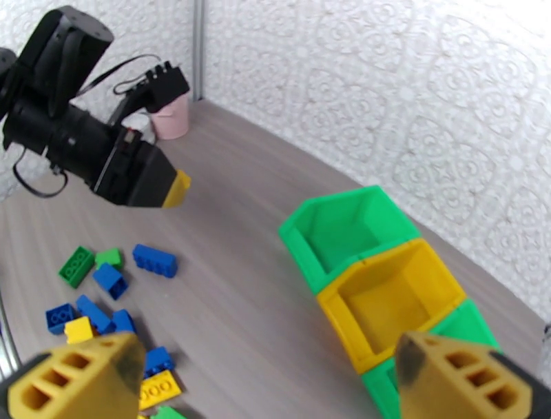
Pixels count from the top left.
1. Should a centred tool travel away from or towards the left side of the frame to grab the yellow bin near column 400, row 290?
away from
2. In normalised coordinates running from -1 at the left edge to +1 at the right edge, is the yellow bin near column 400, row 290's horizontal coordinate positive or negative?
positive
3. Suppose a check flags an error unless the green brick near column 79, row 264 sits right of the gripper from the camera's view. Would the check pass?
no
